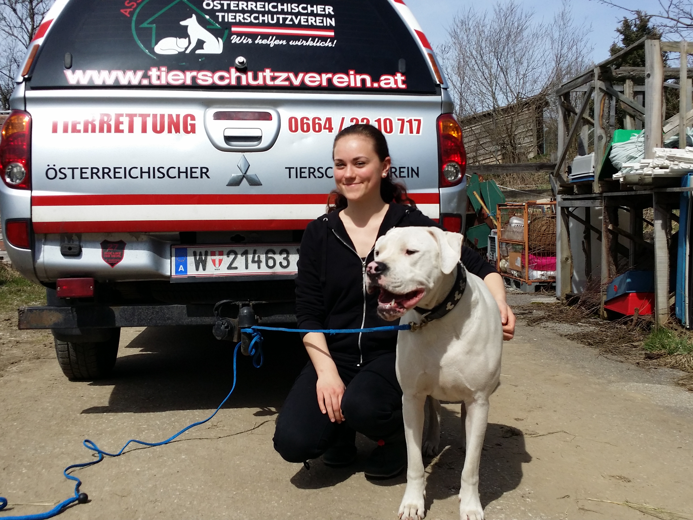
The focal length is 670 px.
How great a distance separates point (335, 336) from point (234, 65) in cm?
157

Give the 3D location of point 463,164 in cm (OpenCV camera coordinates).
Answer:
(65, -53, 370)

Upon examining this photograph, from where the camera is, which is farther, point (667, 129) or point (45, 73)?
point (667, 129)

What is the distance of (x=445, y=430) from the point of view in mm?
3654

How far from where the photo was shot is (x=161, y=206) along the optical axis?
11.4 feet

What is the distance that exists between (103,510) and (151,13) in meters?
2.50

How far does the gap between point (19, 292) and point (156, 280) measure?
7.17 metres

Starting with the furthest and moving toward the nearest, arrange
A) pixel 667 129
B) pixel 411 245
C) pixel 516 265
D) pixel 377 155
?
pixel 516 265
pixel 667 129
pixel 377 155
pixel 411 245

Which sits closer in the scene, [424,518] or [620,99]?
[424,518]

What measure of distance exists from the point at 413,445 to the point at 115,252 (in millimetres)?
1875

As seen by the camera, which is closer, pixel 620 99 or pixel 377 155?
pixel 377 155

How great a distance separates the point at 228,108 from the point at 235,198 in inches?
18.6

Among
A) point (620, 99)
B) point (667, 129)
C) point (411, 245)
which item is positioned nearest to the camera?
point (411, 245)

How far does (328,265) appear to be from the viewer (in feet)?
10.1

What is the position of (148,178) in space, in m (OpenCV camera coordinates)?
(-1.00, -0.41, 3.45)

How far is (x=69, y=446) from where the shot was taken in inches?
137

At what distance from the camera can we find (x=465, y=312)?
2.45 meters

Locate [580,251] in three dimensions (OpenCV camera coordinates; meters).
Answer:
(2.98, -0.10, 8.36)

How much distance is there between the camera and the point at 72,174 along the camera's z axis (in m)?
3.40

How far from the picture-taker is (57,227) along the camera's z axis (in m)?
3.42

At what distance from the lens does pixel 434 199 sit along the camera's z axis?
3.64m

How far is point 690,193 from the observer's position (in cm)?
525

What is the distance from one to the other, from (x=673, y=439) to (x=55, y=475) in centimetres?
302
